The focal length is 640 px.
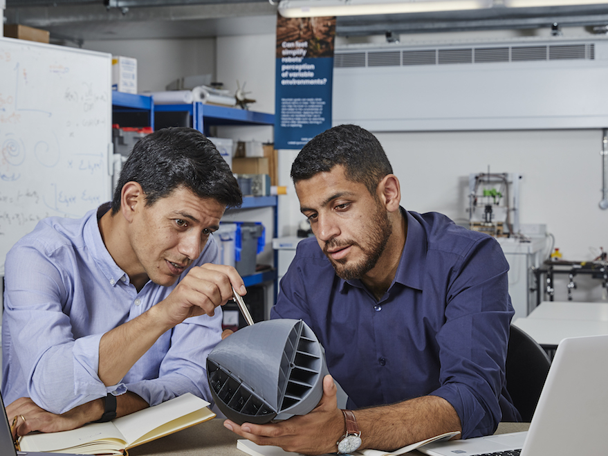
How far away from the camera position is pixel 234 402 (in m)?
0.91

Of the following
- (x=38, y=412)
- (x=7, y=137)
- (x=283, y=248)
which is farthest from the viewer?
(x=283, y=248)

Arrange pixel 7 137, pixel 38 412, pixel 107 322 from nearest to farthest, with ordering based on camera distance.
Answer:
pixel 38 412 → pixel 107 322 → pixel 7 137

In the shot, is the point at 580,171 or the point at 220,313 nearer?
the point at 220,313

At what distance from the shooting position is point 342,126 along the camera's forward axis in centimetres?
153

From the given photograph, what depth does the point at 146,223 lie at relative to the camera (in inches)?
54.7

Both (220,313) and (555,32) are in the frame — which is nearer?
(220,313)

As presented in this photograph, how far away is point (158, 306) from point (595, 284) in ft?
15.9

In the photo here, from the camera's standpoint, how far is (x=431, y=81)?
5244 millimetres

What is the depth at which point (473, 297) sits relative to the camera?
4.60 ft

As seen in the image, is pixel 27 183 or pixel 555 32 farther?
pixel 555 32

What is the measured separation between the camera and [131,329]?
1.16 m

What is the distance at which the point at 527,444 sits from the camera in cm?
84

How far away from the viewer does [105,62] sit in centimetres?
319

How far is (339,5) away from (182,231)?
2873mm

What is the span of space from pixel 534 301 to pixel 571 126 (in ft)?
4.52

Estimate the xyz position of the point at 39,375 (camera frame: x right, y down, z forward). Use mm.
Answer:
(-494, 275, 1170)

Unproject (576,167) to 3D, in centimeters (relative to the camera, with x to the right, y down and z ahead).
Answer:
(218, -48, 525)

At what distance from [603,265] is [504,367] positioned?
380 cm

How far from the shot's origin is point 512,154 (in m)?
5.35

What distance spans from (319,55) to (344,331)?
325 centimetres

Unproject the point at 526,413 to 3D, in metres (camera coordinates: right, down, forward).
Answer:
(0.54, 0.45, 1.59)

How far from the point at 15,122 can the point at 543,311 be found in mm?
2606
